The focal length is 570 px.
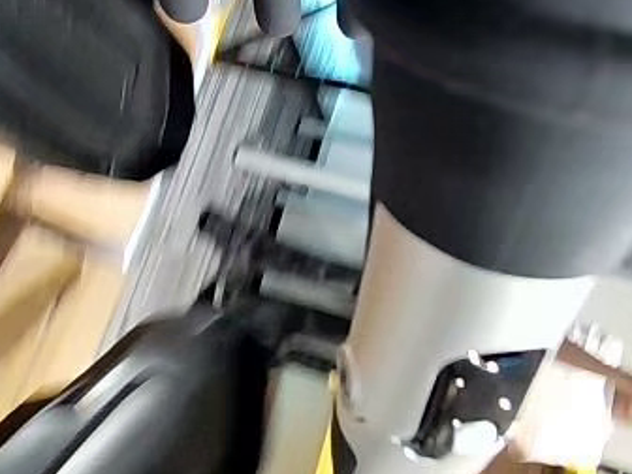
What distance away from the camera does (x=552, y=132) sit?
2.63 inches

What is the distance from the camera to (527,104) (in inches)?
2.53

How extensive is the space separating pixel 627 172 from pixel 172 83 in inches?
17.05

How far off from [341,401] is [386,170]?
87mm

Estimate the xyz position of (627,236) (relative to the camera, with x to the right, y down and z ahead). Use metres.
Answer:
(0.051, 0.000, 0.090)

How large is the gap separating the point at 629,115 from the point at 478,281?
35 mm

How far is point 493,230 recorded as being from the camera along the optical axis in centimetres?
8.1

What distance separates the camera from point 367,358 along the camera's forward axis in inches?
4.92

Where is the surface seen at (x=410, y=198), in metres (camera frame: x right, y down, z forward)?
(0.015, -0.006, 0.086)

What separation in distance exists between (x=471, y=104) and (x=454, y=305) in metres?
0.040

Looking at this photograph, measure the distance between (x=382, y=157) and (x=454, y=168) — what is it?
0.048 feet

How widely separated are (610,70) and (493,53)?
0.043 feet

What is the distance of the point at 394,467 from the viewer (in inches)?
5.70

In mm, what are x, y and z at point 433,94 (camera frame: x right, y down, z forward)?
(15, -18, 70)

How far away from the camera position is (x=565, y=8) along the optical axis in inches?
2.37

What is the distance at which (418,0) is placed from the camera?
64 mm

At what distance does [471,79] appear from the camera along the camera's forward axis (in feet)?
0.211

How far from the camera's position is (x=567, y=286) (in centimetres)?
9.1
